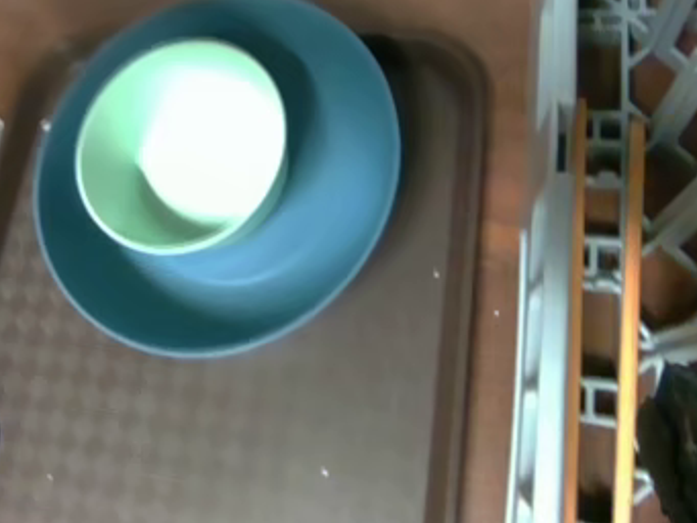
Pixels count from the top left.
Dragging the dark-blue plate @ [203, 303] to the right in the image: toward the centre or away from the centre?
Toward the centre.

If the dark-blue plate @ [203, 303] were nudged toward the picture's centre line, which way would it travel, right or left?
Right.

